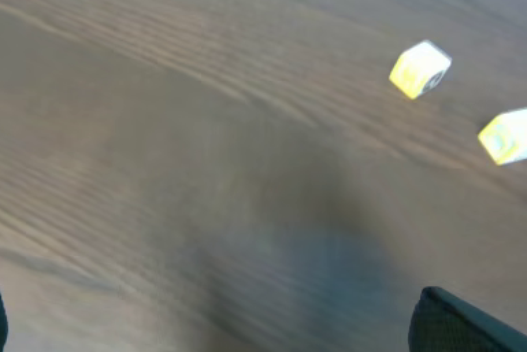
Q: would 40 centimetres of forward travel leave the gripper short of the block located at [516, 133]
True or false?
A: false
Q: sideways move needed to align with the block located at [516, 133]? No need to be exact. Spell it out.
A: twenty-three centimetres right
